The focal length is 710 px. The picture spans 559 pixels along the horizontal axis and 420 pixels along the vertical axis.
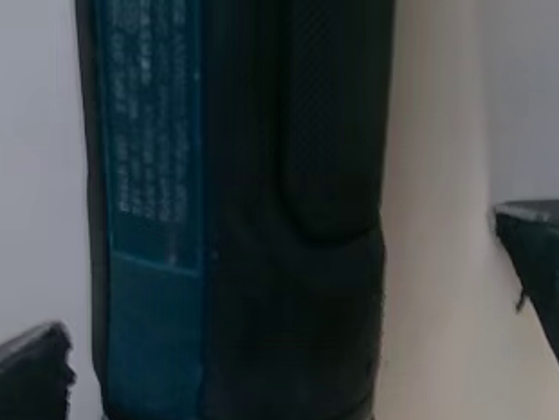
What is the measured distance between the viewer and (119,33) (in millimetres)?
76

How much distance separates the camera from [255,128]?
0.081m

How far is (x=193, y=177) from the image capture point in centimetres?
7.9

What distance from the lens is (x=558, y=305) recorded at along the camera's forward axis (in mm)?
89

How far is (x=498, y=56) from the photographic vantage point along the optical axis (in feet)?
0.347

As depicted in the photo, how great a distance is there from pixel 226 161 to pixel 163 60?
14mm

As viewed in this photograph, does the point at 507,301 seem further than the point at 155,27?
Yes

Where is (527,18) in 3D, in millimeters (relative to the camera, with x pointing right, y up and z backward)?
(35, 27, -104)

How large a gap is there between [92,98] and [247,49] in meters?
0.019

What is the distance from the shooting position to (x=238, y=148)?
8.2cm

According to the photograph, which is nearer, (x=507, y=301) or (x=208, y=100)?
(x=208, y=100)

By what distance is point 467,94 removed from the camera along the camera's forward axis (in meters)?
0.107

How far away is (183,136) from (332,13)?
2.2cm

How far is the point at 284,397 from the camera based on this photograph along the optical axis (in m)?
0.092

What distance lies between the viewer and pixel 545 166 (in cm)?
10.9

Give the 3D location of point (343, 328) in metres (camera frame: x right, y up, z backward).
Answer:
(0.008, -0.016, -0.093)

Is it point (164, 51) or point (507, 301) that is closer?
point (164, 51)

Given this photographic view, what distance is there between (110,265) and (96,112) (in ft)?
0.063

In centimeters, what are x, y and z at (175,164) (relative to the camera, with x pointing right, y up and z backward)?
(-1.1, 0.5, -7.8)

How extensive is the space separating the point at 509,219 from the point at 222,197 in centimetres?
4.3
